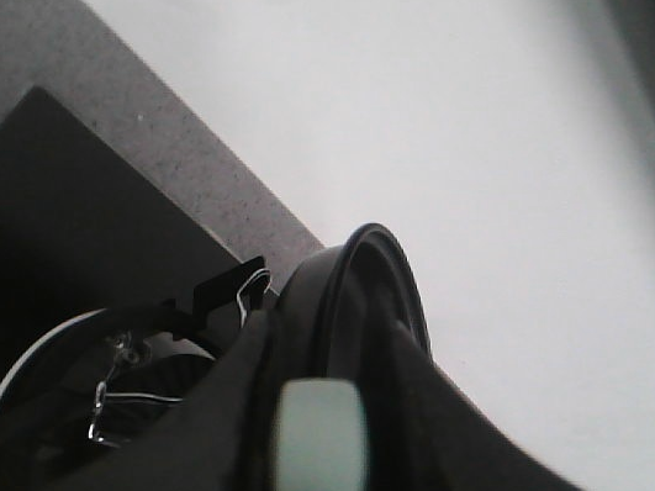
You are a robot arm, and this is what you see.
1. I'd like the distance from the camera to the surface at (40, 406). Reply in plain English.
0.202 m from the camera.
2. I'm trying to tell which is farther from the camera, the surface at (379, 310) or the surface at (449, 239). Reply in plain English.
The surface at (449, 239) is more distant.
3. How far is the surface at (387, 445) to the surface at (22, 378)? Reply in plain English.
~0.212 m
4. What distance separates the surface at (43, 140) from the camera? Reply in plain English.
Close to 0.327 m.
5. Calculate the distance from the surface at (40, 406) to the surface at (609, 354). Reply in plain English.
They're about 0.580 m apart.
